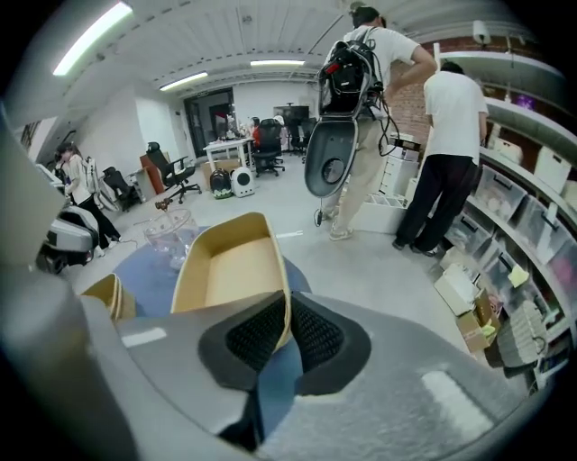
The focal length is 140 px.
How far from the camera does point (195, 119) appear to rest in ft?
11.787

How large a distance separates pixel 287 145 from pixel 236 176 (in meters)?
3.296

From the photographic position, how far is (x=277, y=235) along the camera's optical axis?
1250 millimetres

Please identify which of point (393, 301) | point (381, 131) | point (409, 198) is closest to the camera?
point (381, 131)

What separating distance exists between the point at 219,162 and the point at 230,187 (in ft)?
1.457

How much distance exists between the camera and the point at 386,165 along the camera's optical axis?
1.578m

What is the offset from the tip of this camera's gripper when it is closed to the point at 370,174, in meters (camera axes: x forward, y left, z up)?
(0.648, -0.523, 0.384)

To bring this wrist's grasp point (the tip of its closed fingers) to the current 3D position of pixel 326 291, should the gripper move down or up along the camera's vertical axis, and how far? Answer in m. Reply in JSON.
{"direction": "down", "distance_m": 0.361}

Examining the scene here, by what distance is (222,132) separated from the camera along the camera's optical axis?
2.069 meters

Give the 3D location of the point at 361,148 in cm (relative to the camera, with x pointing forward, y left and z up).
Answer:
(66.4, -41.1, 44.9)

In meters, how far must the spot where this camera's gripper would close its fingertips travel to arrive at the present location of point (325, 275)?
0.886

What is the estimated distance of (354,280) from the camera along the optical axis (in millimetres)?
845

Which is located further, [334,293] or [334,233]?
[334,233]

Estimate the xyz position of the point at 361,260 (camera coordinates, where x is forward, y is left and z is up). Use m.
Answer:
(0.964, -0.562, -0.263)

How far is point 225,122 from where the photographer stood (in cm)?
215.3

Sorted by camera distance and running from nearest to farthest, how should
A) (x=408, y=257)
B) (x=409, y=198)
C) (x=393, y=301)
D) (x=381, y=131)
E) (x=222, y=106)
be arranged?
1. (x=381, y=131)
2. (x=393, y=301)
3. (x=408, y=257)
4. (x=409, y=198)
5. (x=222, y=106)

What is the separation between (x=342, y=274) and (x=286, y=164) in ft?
9.950

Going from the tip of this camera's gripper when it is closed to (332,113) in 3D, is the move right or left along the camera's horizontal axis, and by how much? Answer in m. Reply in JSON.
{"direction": "right", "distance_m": 0.248}

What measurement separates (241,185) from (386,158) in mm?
2040

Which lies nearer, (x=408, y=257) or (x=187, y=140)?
(x=408, y=257)

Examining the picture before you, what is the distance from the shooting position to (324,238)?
3.899 feet

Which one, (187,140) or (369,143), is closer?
(369,143)

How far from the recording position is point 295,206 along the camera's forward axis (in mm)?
1626

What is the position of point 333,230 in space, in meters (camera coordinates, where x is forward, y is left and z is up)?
(1.137, -0.378, -0.037)

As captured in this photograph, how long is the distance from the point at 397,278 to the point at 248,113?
5365mm

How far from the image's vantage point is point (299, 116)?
11.862ft

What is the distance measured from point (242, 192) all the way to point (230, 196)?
0.259 metres
